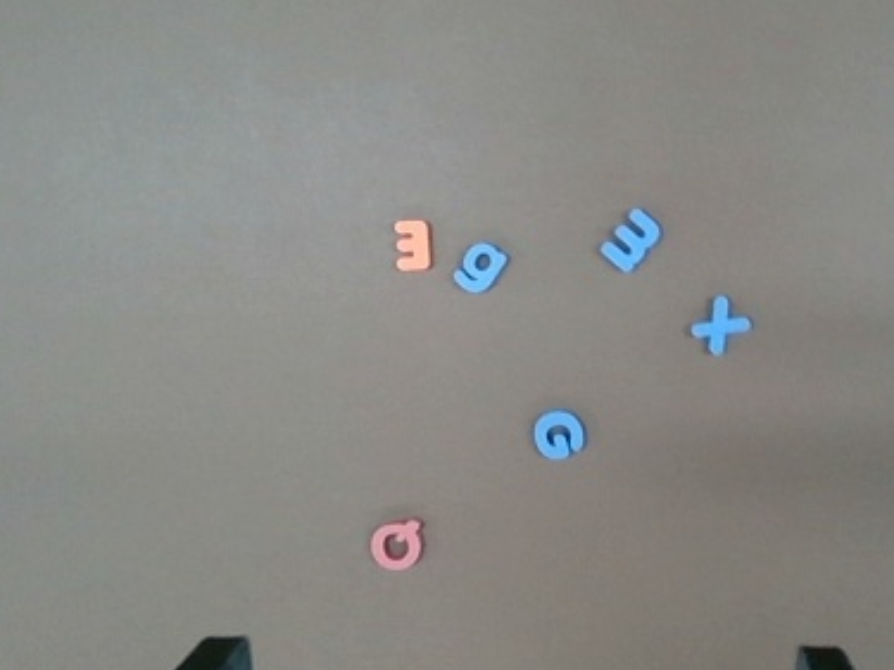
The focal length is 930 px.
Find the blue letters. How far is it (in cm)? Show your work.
Location: (631, 241)
Edge pixels: (612, 265), (651, 217)
Apparent size = sqrt((651 - 612)^2 + (265 - 217)^2) = 62 px
Physical size ≈ 3.9 cm
Distance from the camera = focal length * physical size / apparent size = 930 * 3.9 / 62 = 58.5 cm
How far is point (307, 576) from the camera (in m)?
0.62
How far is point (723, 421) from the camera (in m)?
0.61
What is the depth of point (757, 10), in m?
0.58
